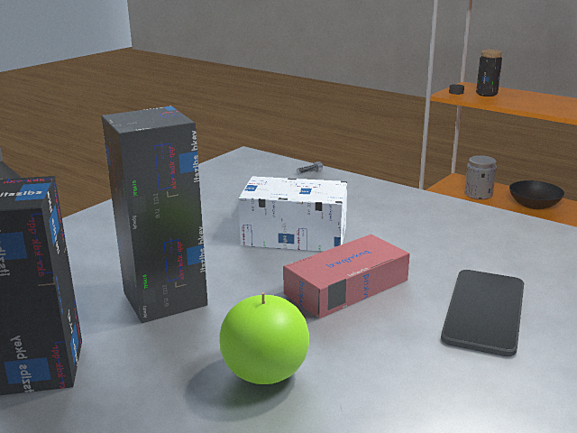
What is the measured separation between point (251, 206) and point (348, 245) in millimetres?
135

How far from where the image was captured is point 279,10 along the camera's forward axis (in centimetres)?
493.5

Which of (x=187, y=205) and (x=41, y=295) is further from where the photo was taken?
(x=187, y=205)

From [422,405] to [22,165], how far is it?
3087mm

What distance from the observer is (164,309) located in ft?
2.254

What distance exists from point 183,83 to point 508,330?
444.7 centimetres

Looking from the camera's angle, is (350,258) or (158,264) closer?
(158,264)

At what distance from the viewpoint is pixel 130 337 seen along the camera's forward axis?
65.8cm

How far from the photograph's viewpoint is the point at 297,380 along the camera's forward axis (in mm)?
596

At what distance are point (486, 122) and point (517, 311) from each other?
11.140 ft

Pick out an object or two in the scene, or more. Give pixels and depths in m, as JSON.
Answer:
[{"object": "phone", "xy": [484, 313], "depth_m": 0.678}]

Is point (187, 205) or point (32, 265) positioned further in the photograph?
point (187, 205)

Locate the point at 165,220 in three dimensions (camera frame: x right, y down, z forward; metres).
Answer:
(-0.121, 0.004, 0.650)

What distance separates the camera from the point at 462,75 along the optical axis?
6.842 feet

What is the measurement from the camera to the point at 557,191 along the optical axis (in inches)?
77.64

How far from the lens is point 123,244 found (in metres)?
0.683

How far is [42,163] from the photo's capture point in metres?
3.291

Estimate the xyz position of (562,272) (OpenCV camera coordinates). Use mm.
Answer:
(318, 66, 769)
